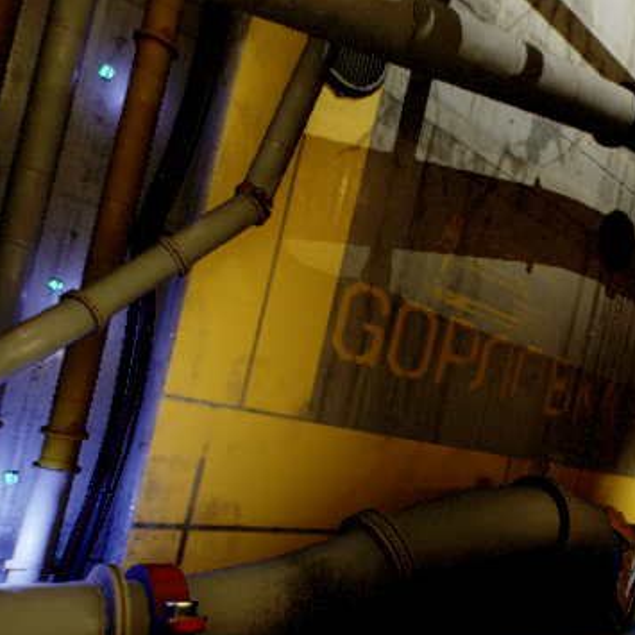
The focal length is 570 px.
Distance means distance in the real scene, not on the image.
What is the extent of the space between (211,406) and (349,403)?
1.37 metres

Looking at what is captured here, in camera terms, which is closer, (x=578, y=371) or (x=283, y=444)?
(x=283, y=444)

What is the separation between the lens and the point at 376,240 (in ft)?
18.9

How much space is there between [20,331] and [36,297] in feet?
3.47

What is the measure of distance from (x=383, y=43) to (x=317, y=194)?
141cm

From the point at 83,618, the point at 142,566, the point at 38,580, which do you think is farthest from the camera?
the point at 38,580

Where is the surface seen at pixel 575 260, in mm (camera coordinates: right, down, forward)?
(3450, -757, 7347)

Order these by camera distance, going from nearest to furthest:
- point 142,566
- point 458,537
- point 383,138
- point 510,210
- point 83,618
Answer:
point 83,618
point 142,566
point 458,537
point 383,138
point 510,210

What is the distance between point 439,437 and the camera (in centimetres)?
624

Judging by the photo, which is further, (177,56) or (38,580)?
(177,56)

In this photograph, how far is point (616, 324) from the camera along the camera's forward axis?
7.90 metres

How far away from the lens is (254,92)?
5144 mm

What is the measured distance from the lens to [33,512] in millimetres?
4388

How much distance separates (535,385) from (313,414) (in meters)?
3.27

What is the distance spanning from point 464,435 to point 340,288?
93.4 inches

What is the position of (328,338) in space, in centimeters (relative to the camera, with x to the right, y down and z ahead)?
(13, 23, 551)

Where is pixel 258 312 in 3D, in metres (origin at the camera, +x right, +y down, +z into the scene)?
(-0.47, -0.01, 5.17)

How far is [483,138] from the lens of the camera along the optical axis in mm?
6442

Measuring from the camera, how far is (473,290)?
6.43 meters

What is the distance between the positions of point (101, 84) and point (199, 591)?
12.7 feet

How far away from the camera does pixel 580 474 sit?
7628 millimetres

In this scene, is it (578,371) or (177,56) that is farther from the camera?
(578,371)

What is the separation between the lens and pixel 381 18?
4297 mm
